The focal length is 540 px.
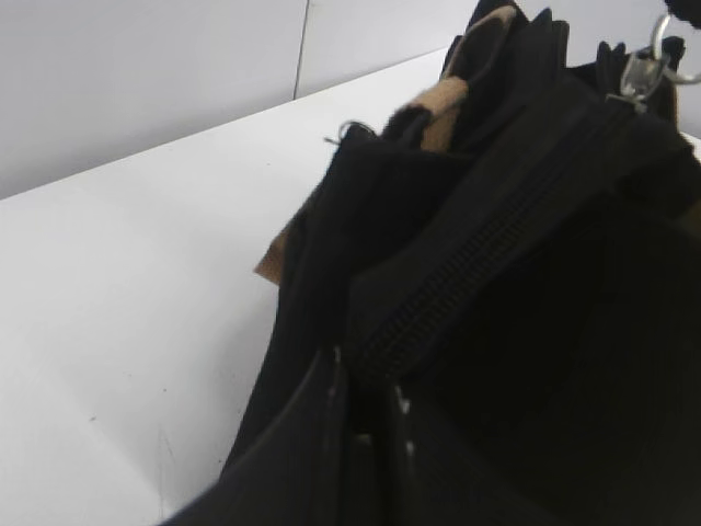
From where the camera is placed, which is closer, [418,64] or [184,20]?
[184,20]

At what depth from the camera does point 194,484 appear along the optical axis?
0.888ft

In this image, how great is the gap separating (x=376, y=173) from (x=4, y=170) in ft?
1.184

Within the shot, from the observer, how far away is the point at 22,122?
38.5cm

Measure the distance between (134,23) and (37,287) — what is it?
0.712 ft

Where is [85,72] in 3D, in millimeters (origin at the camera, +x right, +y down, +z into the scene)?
(-200, -131, 405)

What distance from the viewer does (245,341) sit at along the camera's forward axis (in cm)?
33.9

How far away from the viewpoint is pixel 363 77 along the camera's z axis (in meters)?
0.674

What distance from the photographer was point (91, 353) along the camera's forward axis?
0.305 metres

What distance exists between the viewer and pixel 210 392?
0.306m

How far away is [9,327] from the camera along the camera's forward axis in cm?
30.5

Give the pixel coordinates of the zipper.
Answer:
(493, 242)

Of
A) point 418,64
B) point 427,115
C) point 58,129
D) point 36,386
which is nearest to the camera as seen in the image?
point 427,115

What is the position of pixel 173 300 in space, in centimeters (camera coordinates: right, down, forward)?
(-11.5, 3.4, 34.6)

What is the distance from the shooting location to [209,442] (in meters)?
0.287

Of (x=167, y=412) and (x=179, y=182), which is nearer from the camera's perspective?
(x=167, y=412)

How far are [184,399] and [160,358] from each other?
0.030 meters

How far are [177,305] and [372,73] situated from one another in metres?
0.456
